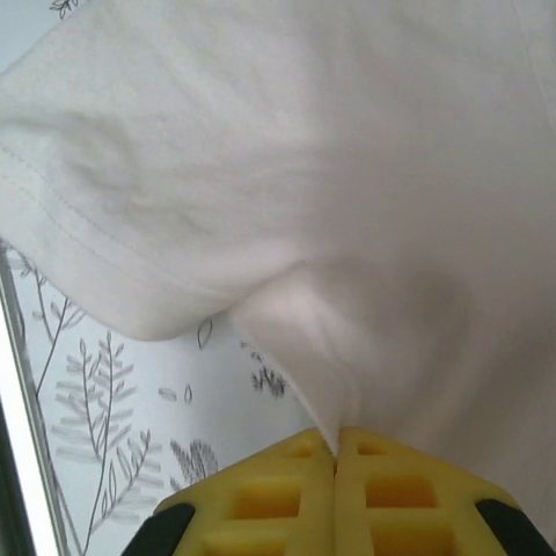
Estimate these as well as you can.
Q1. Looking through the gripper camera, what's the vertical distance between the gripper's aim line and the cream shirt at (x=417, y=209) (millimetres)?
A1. Up: 32mm

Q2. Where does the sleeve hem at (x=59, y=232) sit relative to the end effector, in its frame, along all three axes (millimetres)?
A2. Left: 70mm; up: 33mm; forward: 41mm

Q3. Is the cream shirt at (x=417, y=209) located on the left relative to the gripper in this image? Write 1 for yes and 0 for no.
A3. 0

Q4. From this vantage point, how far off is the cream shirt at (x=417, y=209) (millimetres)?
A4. Roughly 139mm

